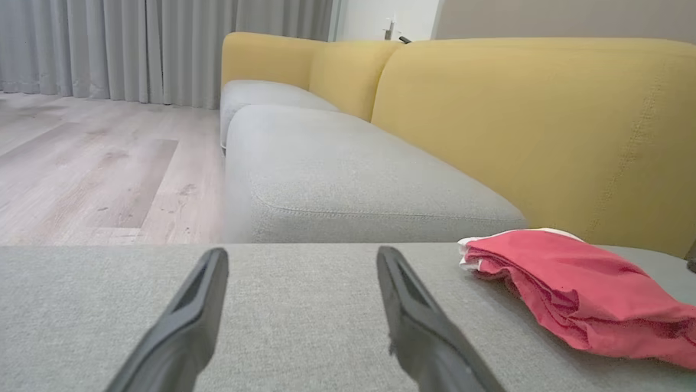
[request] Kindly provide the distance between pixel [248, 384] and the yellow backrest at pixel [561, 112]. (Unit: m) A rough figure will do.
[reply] 0.80
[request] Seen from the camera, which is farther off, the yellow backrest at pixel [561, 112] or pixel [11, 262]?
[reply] yellow backrest at pixel [561, 112]
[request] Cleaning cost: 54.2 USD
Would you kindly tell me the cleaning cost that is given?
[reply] 54.2 USD
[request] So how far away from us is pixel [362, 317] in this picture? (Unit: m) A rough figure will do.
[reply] 0.27
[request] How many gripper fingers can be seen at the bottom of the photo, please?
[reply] Two gripper fingers.
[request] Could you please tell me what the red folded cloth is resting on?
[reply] The red cloth is on the grey seat of the sofa.
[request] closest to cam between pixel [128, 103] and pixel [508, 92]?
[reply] pixel [508, 92]
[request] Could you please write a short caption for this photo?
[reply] A gripper reaches over a sofa where a piece of fabric lies, with curtains in the background.
